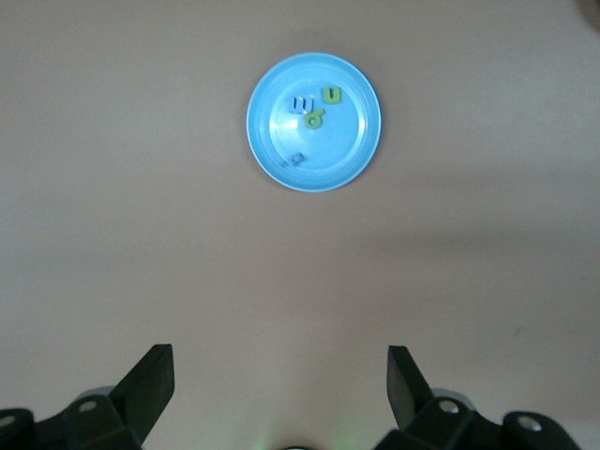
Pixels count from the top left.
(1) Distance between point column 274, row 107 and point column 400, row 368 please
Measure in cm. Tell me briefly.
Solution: Close to 48.8 cm.
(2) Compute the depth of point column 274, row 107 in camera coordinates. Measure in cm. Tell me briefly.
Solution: About 55.0 cm.
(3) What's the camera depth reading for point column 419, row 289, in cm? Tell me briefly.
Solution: 60.6 cm.
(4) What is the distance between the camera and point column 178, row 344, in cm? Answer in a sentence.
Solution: The camera is 66.5 cm from point column 178, row 344.
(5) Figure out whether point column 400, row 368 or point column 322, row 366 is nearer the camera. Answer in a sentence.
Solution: Point column 400, row 368 sits closer.
